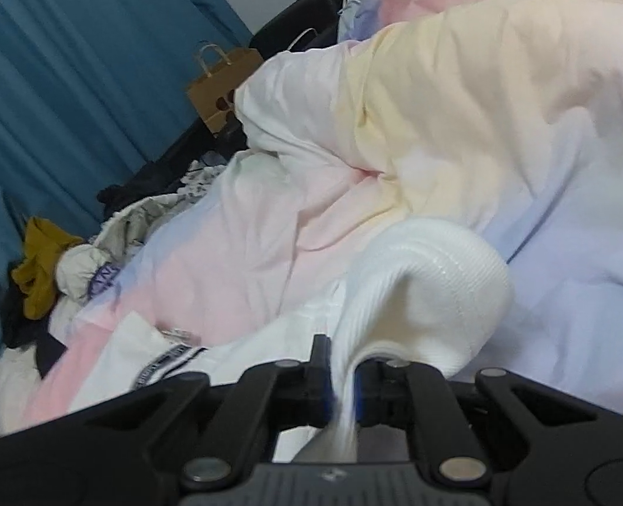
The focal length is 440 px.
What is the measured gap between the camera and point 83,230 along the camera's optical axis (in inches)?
56.29

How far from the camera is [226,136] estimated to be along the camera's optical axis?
0.96 m

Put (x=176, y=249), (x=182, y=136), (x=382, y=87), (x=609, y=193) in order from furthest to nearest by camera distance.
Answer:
(x=182, y=136), (x=176, y=249), (x=382, y=87), (x=609, y=193)

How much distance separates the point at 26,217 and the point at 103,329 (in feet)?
3.81

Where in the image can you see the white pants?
(423,287)

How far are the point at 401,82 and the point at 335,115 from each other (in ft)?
0.32

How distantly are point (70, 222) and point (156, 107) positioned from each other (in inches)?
22.13

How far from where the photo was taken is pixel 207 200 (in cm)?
50.9

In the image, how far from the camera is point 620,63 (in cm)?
16.6

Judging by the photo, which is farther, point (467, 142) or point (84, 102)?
point (84, 102)

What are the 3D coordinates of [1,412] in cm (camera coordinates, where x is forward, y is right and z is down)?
(89.3, -83.4, 42.9)

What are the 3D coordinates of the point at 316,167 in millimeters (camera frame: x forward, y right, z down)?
(433, 4, -85)

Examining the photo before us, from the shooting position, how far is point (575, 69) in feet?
0.63

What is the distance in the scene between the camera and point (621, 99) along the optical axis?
17.1 cm

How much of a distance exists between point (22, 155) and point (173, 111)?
63.6cm

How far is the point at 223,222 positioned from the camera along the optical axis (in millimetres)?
442

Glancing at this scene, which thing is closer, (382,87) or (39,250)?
(382,87)

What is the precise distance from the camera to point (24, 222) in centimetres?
127.3
